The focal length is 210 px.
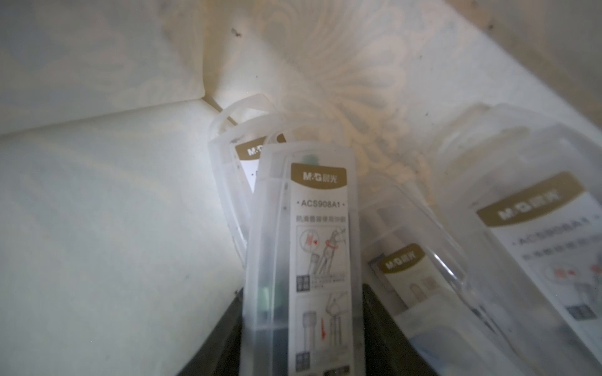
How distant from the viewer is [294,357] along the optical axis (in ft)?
0.211

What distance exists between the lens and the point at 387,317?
2.74 inches

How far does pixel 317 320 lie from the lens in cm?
6.8

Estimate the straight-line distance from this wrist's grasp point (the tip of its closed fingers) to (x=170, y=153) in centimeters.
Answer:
9.5

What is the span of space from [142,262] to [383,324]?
0.318ft

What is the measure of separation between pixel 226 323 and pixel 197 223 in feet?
0.159

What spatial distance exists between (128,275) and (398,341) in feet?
0.338

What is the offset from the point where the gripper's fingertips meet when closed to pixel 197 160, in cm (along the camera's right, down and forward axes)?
(-5.5, -6.3, 1.4)

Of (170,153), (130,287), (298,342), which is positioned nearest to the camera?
(298,342)

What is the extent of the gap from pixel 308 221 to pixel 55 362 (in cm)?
9.9

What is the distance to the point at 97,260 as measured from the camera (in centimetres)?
8.4

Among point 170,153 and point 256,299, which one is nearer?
point 256,299

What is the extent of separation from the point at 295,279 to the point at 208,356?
0.102 feet

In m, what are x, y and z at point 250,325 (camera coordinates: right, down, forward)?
(-0.017, 0.042, 0.068)

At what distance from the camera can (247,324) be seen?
0.069m

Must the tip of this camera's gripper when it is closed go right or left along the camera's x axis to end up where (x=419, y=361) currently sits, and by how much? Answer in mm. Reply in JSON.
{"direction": "right", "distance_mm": 31}

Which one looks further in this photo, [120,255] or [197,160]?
[197,160]

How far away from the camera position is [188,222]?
0.100 meters

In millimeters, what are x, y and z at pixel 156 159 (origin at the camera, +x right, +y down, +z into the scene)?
(-71, -12, 102)

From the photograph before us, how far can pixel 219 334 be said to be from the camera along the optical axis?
0.217ft

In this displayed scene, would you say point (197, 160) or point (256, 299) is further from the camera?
point (197, 160)

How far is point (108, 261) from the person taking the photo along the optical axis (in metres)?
0.085

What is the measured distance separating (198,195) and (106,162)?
40 millimetres

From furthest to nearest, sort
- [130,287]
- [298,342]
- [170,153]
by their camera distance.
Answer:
[170,153]
[130,287]
[298,342]

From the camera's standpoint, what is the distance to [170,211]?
9.8 cm

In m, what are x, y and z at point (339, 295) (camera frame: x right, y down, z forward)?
(0.012, 0.035, 0.072)
